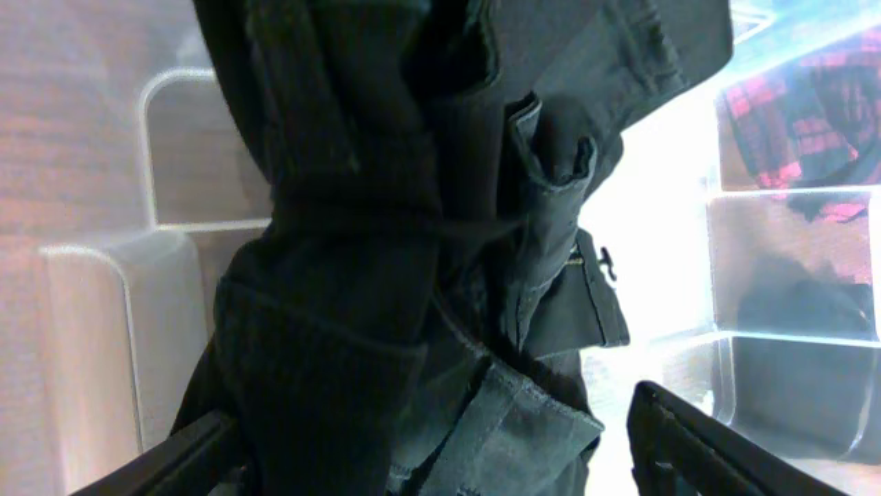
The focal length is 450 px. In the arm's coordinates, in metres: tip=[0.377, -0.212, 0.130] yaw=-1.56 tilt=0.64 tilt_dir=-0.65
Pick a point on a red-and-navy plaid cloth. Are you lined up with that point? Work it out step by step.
Red-and-navy plaid cloth: pixel (805, 108)
Spot straight below the gripper: (439, 407)
Gap right in the image: about 0.320 m
Gap up in the image: about 0.144 m
Image right, in the arm's axes = (cos(yaw), sin(yaw)) = (cos(-1.56), sin(-1.56)) = (0.011, -1.000)
Image up, in the arm's axes = (-sin(yaw), cos(yaw)) = (1.000, 0.011)
Move = gap right * image right + gap up * image up = 0.320 * (0.011, -1.000) + 0.144 * (1.000, 0.011) = (0.148, -0.318) m
Goal = tip + move = (0.377, -0.212) + (0.148, -0.318) = (0.525, -0.530) m
Distance to move = sqrt(0.148^2 + (-0.318)^2) = 0.351 m
Lined up (within 0.02 m)? 0.351 >= 0.02, so no
